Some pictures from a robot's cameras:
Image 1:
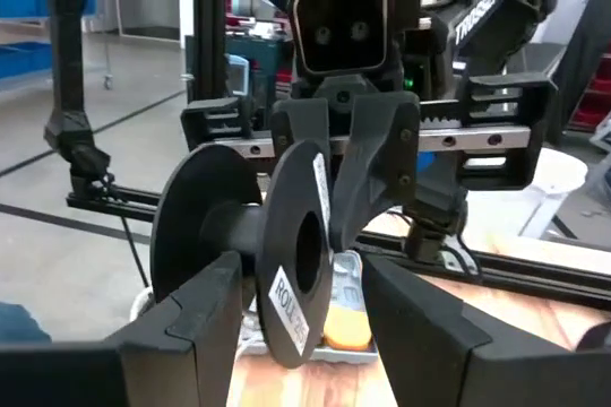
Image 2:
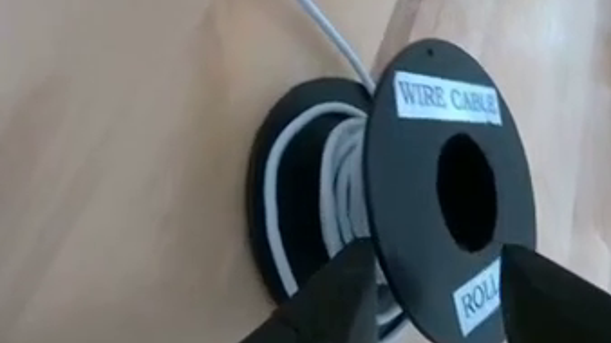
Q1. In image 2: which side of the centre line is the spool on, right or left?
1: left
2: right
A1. 2

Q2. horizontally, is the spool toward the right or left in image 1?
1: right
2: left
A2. 2

